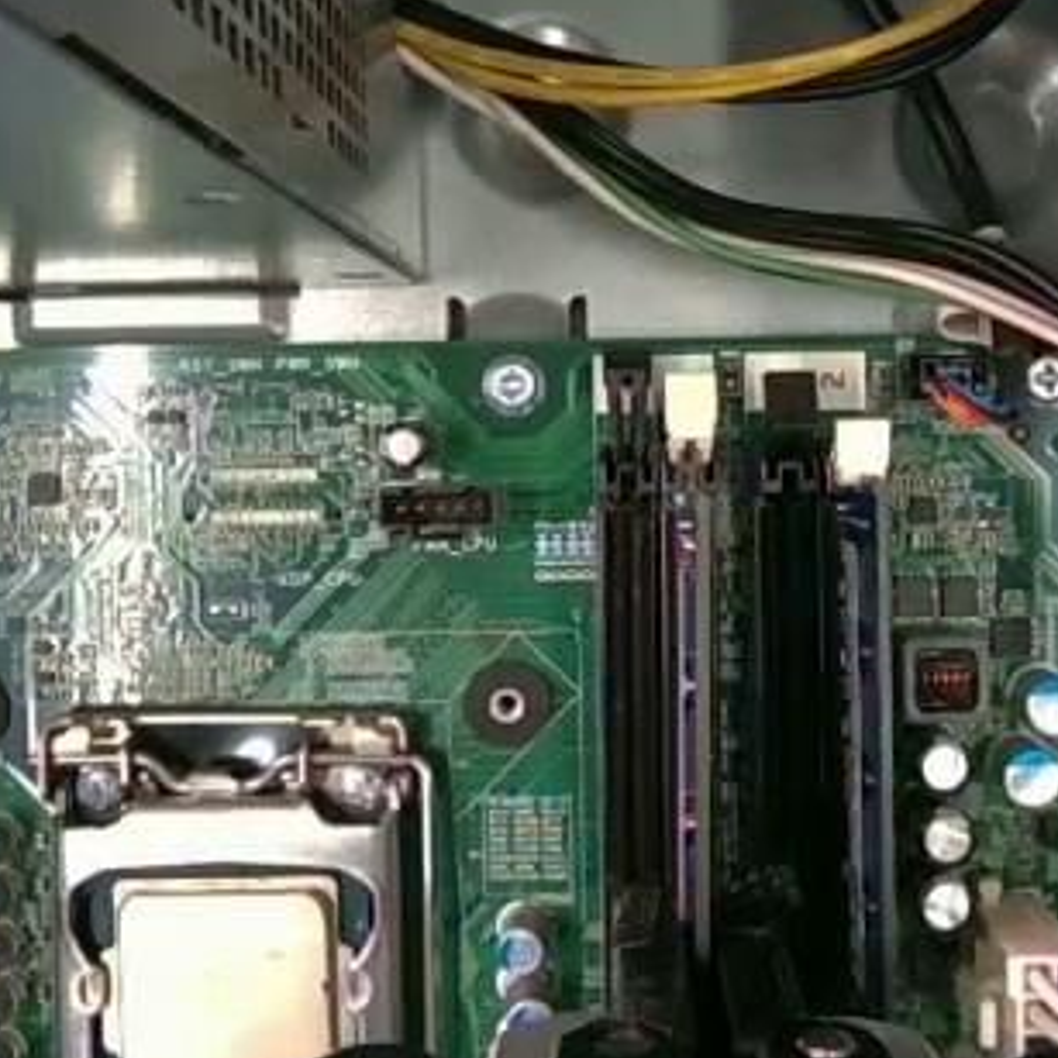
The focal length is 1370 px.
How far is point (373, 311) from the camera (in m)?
0.19
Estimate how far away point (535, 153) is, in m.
0.20
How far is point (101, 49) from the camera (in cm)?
7.7
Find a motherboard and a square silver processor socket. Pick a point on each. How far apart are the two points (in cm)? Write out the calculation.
Motherboard: pixel (46, 742), depth ~ 18.2 cm
Square silver processor socket: pixel (229, 966), depth ~ 18.0 cm
Offset across the image ~ 3.8 cm
Depth offset = 18.2 - 18.0 = 0.2 cm
Distance = sqrt(offset across the image**2 + depth offset**2) = sqrt(3.8**2 + 0.2**2) = 3.8 cm
